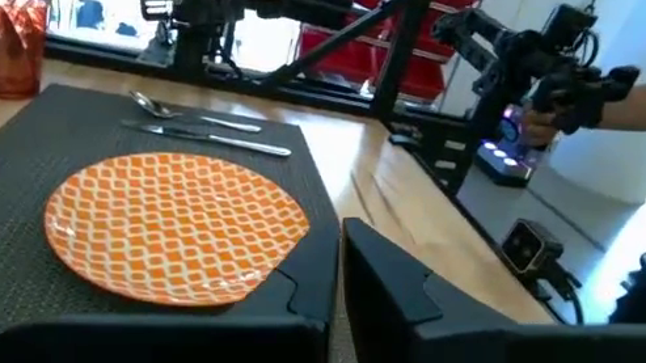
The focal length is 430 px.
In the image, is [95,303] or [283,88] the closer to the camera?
[95,303]

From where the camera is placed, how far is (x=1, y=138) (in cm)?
41.2

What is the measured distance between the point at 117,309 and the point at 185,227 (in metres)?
0.102

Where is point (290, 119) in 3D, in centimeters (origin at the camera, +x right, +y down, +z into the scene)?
(-5.6, -10.4, 71.2)

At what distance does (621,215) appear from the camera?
137.08 inches

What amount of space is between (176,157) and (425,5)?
563 millimetres

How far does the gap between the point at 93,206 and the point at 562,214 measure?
11.372ft

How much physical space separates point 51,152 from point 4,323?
8.75 inches

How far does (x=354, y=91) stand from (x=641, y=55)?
3439 mm

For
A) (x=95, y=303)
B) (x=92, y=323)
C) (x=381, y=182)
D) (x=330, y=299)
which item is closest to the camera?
(x=92, y=323)

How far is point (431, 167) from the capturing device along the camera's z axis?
3.126 feet

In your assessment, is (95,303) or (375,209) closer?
(95,303)

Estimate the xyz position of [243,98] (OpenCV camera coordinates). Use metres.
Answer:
(-0.142, -0.146, 0.737)

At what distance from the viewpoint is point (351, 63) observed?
133.13 inches

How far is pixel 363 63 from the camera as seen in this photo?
3480 mm

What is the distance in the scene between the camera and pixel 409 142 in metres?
0.759

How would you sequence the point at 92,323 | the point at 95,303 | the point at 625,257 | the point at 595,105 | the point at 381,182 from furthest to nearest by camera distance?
1. the point at 625,257
2. the point at 595,105
3. the point at 381,182
4. the point at 95,303
5. the point at 92,323

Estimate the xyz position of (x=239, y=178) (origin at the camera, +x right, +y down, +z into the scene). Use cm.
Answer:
(-9.1, -0.3, 45.2)

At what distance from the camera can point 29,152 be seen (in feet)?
1.323

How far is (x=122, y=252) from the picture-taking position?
313mm

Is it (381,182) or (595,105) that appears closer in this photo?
(381,182)

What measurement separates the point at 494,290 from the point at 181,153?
0.346 metres

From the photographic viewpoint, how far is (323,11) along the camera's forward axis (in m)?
1.089
